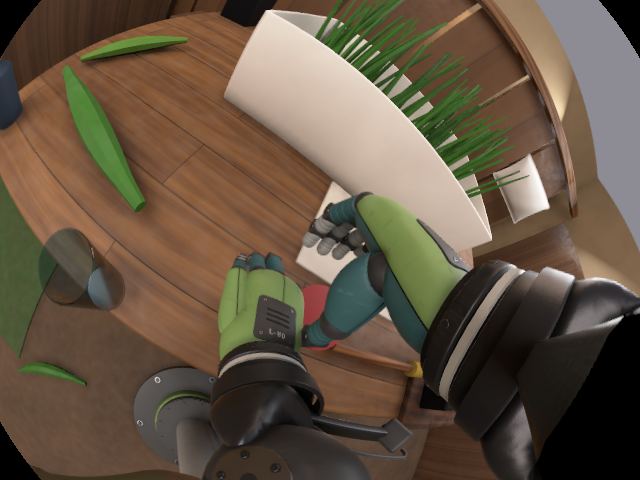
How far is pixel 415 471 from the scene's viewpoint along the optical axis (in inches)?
44.42

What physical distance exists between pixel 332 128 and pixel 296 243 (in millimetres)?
269

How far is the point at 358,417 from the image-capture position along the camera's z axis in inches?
43.33

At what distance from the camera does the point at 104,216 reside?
9.42 inches

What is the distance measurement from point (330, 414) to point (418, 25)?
8.291 feet

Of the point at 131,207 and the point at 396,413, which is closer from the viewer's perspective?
the point at 131,207

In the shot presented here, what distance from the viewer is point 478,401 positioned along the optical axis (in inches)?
1.42

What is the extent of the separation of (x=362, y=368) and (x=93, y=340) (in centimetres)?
106.6

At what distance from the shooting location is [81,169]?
0.22 m

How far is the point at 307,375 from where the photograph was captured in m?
0.10

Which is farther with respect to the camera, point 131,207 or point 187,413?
point 187,413

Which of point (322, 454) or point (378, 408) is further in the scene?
point (378, 408)

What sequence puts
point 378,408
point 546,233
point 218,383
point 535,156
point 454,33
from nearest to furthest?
point 218,383, point 378,408, point 454,33, point 535,156, point 546,233

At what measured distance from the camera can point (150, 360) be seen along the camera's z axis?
2.133ft

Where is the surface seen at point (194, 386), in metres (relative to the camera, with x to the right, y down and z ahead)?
(-0.530, 0.618, 0.687)

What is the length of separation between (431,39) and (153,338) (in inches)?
88.65

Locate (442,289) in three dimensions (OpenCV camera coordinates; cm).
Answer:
(4.4, 1.8, 7.0)

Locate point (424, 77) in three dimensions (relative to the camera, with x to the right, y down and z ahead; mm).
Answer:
(337, -524, 525)

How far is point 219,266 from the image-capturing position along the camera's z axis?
13.46 inches

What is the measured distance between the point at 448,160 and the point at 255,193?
1.582 ft

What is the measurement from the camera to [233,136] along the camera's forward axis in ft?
1.44

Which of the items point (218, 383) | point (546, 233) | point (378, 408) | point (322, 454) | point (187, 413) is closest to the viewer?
point (322, 454)

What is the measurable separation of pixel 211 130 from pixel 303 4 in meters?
1.55
